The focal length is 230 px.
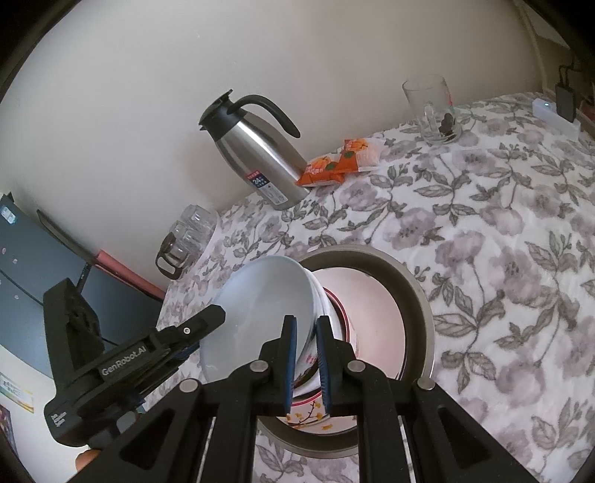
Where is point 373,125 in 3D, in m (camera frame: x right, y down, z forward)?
(0.169, -0.323, 0.453)

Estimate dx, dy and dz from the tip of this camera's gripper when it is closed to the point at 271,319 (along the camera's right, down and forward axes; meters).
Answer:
(-0.024, 0.007, 0.041)

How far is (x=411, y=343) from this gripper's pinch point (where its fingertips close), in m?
0.103

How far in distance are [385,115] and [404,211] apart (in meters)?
0.299

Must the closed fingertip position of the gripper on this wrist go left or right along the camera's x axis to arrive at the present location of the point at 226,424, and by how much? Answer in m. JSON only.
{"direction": "left", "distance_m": 0.022}

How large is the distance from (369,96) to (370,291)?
0.443 m

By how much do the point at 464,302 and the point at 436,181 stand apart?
0.192 metres

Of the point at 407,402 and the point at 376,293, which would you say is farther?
the point at 376,293

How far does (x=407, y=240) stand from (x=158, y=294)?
68.52 inches

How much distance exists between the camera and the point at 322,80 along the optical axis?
1.250 feet

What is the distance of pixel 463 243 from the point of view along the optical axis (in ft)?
0.739

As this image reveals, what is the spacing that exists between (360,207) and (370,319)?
0.694 ft

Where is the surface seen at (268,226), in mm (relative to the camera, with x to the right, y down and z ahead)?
(-76, -79, 505)

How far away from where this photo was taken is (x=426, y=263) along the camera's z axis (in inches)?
9.77

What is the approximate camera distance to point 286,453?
220 mm

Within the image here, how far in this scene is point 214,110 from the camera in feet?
1.072

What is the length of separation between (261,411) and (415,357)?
0.144m

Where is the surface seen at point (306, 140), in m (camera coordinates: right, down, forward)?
(0.012, -0.305, 0.516)

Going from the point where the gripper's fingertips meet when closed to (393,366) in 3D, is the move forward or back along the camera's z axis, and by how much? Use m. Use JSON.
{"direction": "forward", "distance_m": 0.041}

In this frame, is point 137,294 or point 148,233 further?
point 137,294

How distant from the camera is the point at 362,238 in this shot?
323mm

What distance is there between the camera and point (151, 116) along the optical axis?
44.9 cm

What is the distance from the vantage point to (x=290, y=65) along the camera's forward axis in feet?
1.167

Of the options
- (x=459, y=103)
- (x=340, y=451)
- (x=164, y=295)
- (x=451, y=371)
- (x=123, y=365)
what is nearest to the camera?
(x=123, y=365)

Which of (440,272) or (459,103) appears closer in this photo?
(440,272)

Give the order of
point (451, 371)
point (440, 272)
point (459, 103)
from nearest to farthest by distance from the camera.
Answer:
point (451, 371) < point (440, 272) < point (459, 103)

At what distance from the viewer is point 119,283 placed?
3.861 ft
